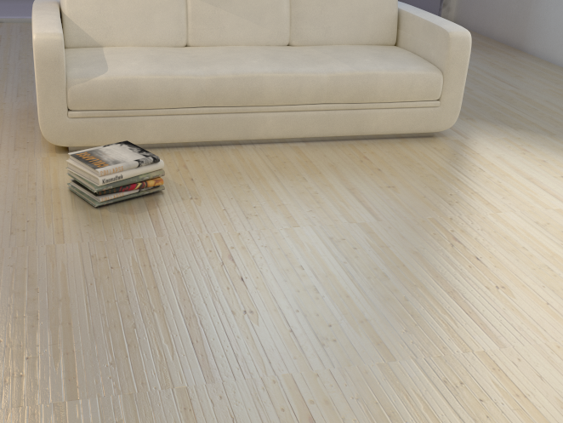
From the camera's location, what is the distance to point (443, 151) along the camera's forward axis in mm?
3896

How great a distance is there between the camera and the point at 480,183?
3.52 m

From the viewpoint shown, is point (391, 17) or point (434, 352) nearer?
point (434, 352)

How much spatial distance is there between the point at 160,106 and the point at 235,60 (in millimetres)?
476

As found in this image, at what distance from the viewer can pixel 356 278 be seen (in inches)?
103

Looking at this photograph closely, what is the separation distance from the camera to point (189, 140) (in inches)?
144

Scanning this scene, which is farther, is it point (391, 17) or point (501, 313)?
point (391, 17)

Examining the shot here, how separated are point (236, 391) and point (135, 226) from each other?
1053mm

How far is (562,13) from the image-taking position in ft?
19.0

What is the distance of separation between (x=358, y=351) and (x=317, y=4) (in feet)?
8.18

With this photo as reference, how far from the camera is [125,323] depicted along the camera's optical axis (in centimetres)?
226

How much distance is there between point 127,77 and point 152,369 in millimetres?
1784

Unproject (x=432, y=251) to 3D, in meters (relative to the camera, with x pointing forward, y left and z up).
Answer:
(2.84, -0.56, -0.15)

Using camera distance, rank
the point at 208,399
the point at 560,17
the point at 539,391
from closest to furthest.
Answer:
the point at 208,399 → the point at 539,391 → the point at 560,17

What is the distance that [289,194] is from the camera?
10.7ft

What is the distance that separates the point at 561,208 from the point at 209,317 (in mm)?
1771

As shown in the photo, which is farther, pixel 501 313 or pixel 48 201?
pixel 48 201

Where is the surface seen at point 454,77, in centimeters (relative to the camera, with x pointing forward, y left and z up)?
(395, -89, 69)

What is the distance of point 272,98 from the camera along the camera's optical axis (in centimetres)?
369

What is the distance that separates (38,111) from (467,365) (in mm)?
2228

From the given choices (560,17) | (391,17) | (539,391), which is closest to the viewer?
(539,391)

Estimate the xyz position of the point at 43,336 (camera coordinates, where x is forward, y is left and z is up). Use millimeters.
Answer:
(2166, 693, -365)

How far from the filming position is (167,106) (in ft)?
11.7
